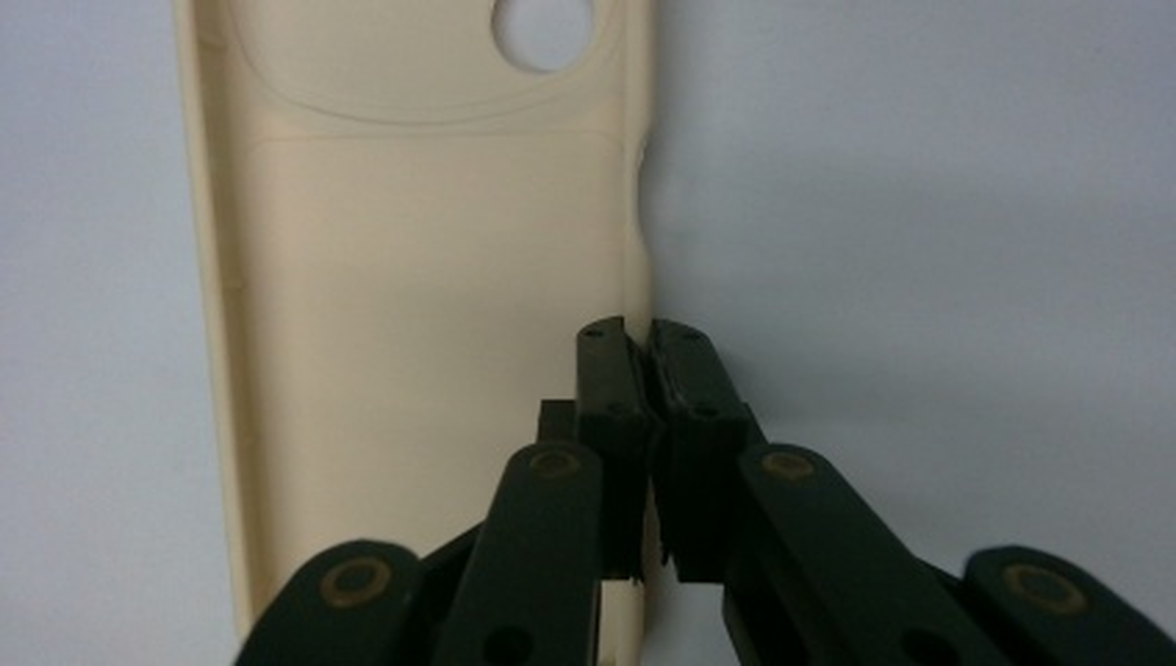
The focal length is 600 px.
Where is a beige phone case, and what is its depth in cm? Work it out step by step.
Pixel: (414, 173)
Edges: (209, 314), (647, 314)
Size in the image = 647 - 209 = 438 px
Real size ≈ 7.8 cm
Depth = focal length · real size / size in the image = 600 · 7.8 / 438 = 10.7 cm
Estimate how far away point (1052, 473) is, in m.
0.104
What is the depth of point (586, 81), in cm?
9.1
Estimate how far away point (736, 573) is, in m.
0.070
